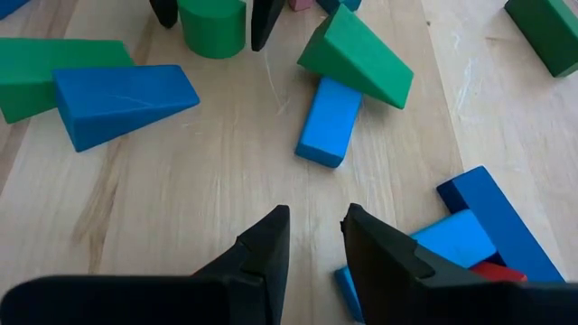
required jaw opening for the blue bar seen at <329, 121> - 2.4 cm.
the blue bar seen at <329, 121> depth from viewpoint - 15.3 cm.
